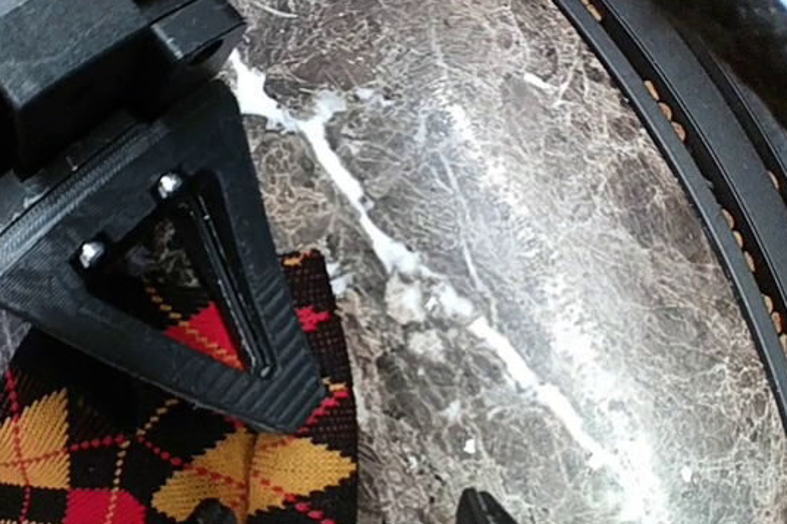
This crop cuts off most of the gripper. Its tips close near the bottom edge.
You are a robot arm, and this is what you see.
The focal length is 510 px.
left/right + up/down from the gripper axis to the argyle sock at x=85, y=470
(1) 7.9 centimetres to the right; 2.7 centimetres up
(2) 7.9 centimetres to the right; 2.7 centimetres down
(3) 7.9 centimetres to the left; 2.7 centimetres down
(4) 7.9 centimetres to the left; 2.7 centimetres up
3
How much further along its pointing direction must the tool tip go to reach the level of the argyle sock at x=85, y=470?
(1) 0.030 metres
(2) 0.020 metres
1
